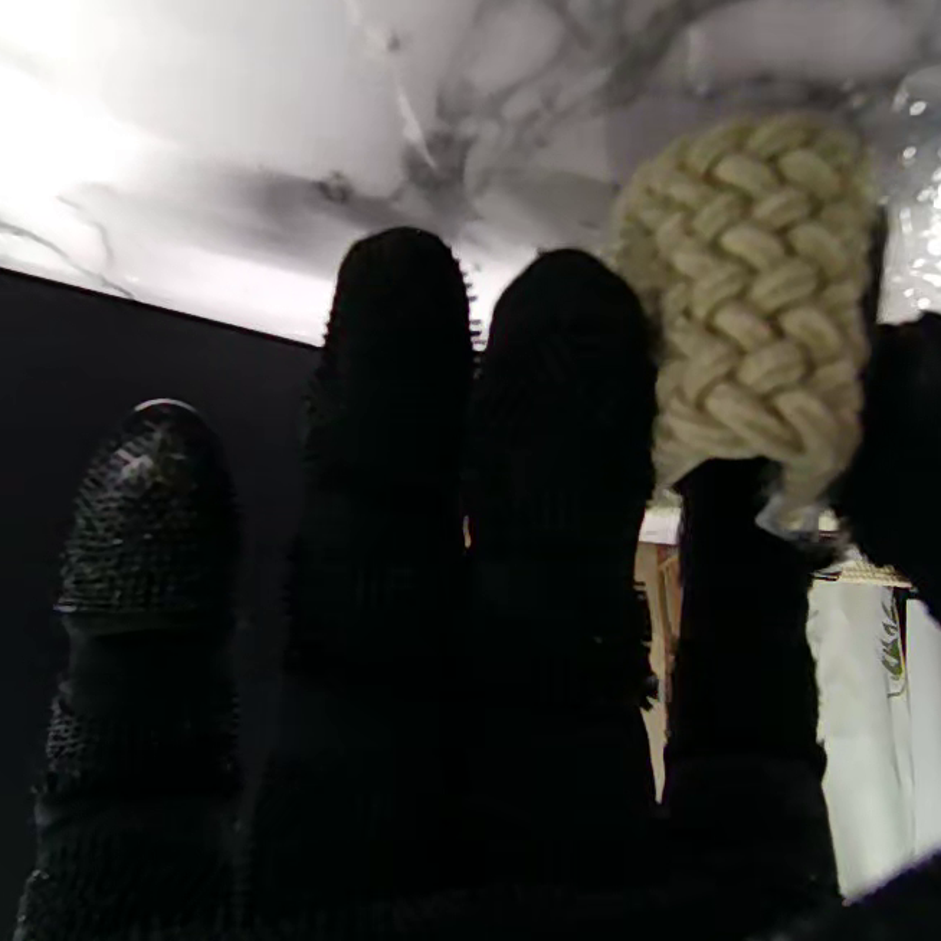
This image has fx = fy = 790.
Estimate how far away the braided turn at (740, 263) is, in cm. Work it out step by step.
True size: about 3.3 cm
Edge pixels: (727, 458), (750, 119)
Apparent size = sqrt((750 - 727)^2 + (458 - 119)^2) = 340 px
Depth = focal length * true size / apparent size = 790 * 3.3 / 340 = 7.7 cm
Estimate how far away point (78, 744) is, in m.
0.092
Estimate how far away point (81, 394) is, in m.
0.143
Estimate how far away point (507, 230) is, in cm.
11.5
